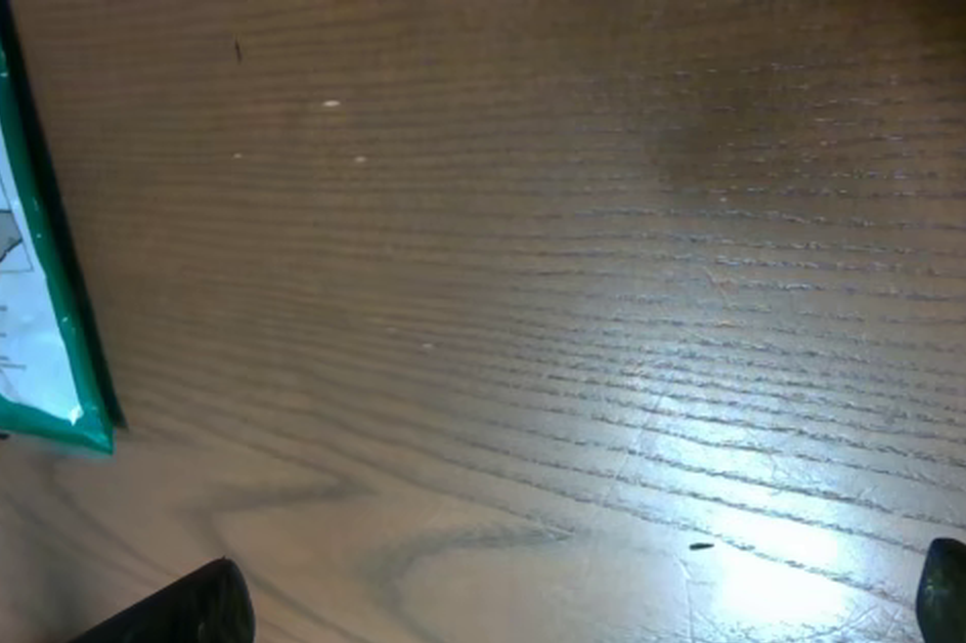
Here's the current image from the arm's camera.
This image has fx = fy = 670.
- the pale green packet forward offset from the jaw tips along the approach axis: 18.2 centimetres
- TCP lateral offset to the pale green packet: 24.3 centimetres to the left
